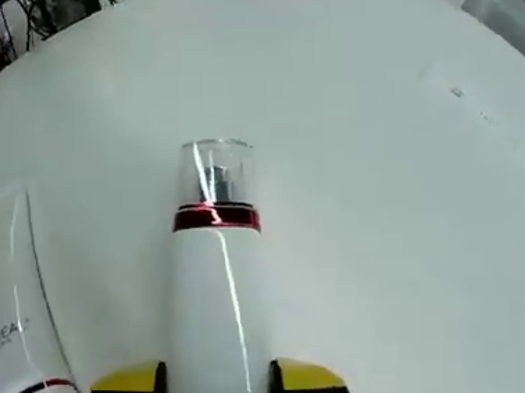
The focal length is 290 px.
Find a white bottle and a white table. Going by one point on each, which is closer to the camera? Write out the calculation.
White bottle: pixel (217, 292), depth ≈ 10.2 cm
White table: pixel (447, 179), depth ≈ 16.0 cm
Comparison: 10.2 < 16.0
Answer: white bottle
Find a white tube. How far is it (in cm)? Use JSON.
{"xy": [10, 318], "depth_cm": 11.4}
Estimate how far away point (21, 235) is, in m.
0.157
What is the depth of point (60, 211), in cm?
17.0
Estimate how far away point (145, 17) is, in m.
0.294
